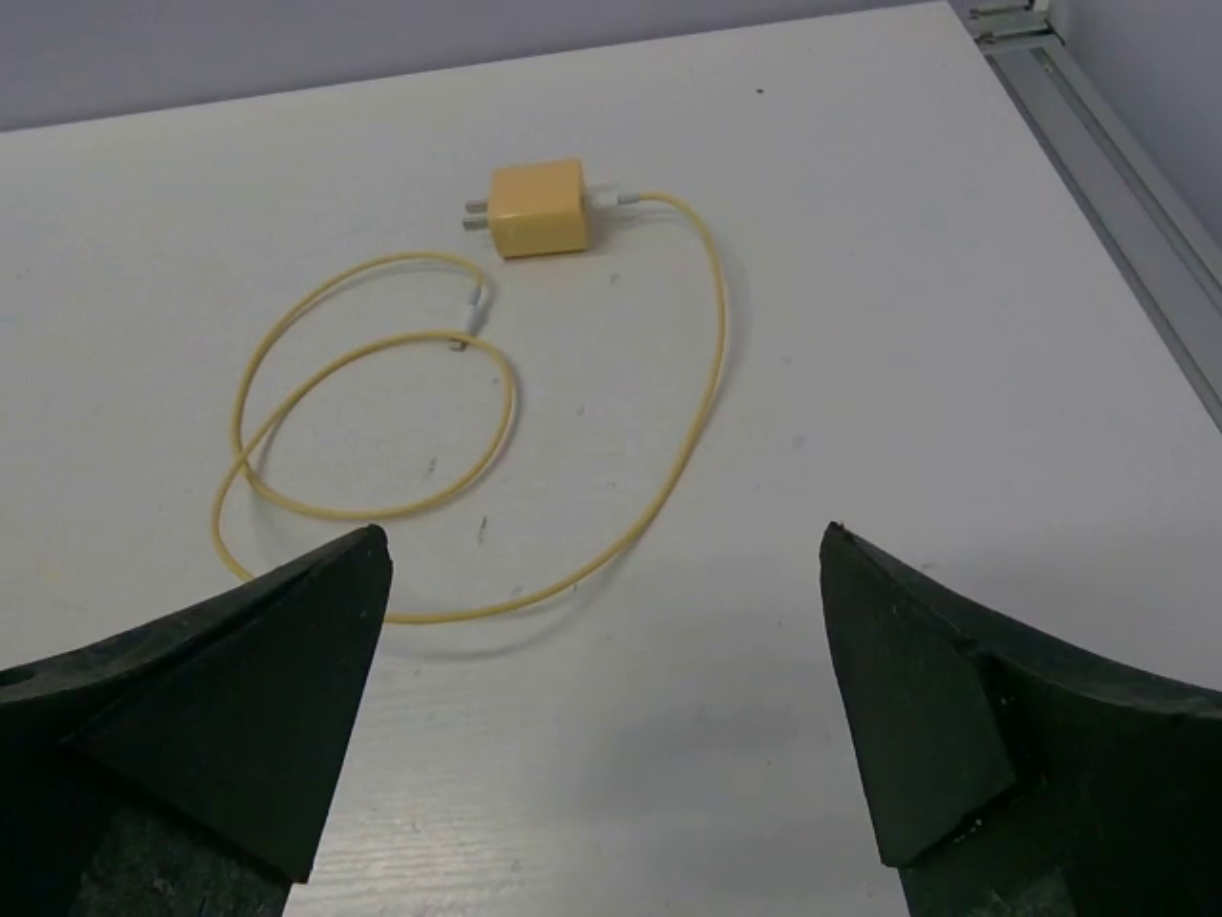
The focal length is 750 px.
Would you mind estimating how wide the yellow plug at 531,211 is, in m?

0.042 meters

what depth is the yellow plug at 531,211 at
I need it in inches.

13.2 inches

